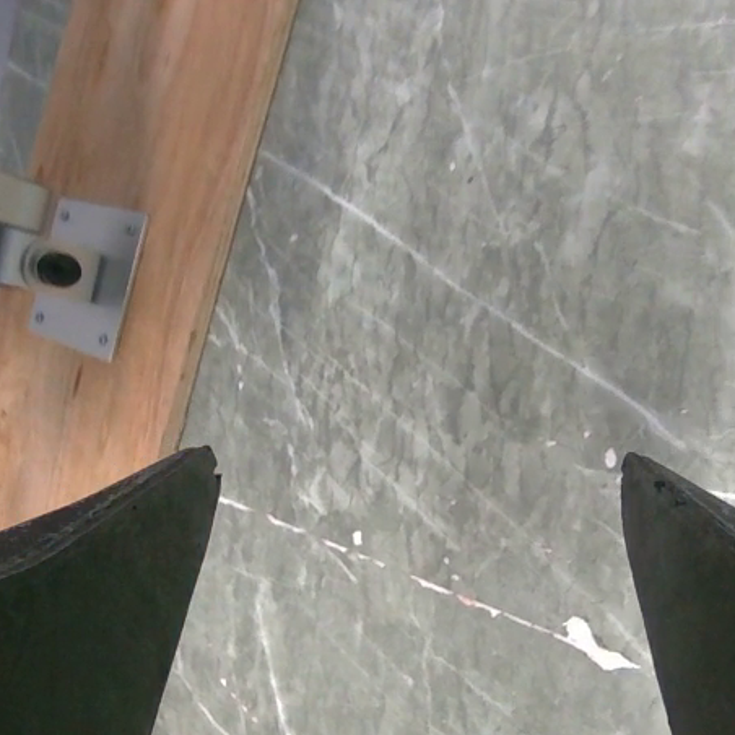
By how much should the gripper move forward to bring its tips level with the wooden board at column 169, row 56 (m)?
0.382 metres.
Left/right offset of the wooden board with respect to the end effector (m)?
Left 0.181 metres.
